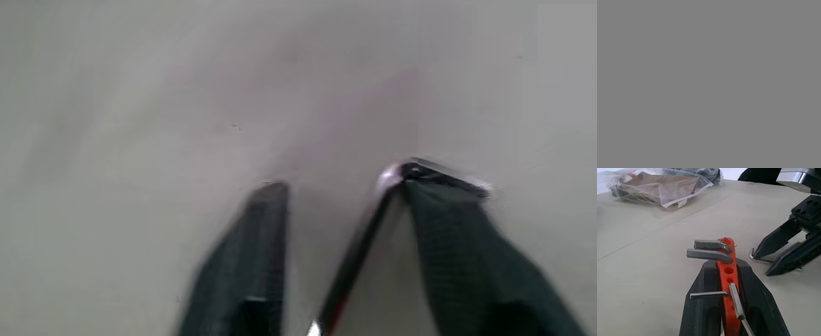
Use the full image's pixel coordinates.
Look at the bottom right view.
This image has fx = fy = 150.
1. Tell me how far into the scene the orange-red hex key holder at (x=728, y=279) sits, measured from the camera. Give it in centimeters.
Looks like 6.7 cm.
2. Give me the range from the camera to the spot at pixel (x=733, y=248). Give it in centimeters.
Somewhere near 7.5 cm.
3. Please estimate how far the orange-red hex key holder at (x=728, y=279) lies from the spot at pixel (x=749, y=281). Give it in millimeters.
That's roughly 10 mm.
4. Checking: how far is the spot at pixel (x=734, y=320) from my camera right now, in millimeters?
Somewhere near 58 mm.
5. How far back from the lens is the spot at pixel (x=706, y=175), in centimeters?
Close to 51.6 cm.
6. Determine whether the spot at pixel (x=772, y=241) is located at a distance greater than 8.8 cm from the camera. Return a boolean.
True
